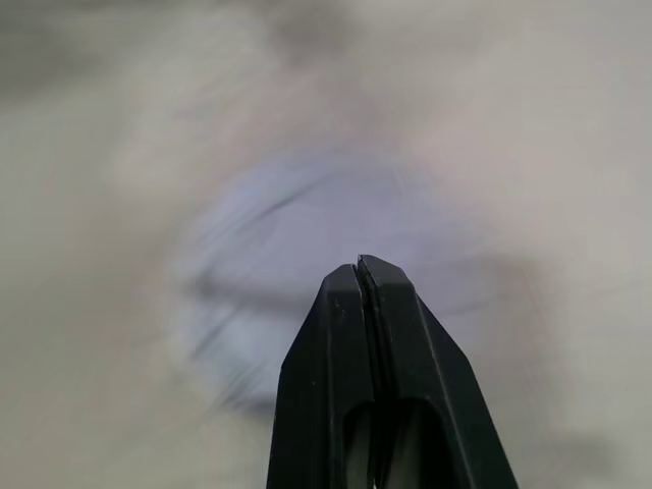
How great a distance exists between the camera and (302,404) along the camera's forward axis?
59 mm

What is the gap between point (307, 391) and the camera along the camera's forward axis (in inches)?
2.37

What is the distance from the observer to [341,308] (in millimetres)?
72

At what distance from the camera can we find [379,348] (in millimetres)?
66

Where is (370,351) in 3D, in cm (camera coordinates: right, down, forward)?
(0.8, 1.8, 6.7)

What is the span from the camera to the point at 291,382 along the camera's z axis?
62 millimetres

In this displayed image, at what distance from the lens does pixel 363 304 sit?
0.074 m

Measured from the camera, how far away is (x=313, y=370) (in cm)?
6.3

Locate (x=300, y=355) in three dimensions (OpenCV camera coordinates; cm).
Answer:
(-0.3, 1.8, 6.6)

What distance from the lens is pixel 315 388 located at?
2.36 inches

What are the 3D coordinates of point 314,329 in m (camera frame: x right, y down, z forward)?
(-0.001, 0.015, 0.069)

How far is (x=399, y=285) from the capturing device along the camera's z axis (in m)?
0.076
